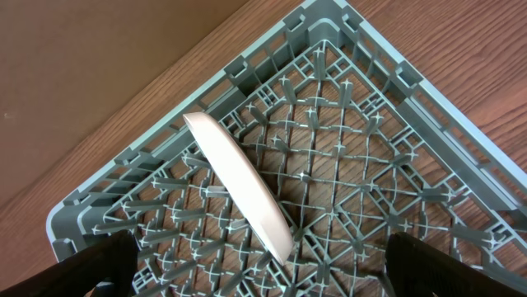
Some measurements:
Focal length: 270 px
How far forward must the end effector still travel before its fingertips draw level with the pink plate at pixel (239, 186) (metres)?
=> Around 0.100 m to go.
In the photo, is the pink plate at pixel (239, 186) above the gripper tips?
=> Yes.
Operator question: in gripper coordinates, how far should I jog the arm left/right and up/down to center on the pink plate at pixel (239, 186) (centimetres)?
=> Go 1.7 cm left and 4.0 cm down.
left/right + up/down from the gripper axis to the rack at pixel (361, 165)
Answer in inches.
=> You'd move 5.3 in right and 4.0 in down.
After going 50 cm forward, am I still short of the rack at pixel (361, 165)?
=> No
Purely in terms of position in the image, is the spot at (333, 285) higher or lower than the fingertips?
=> The spot at (333, 285) is lower in the image.
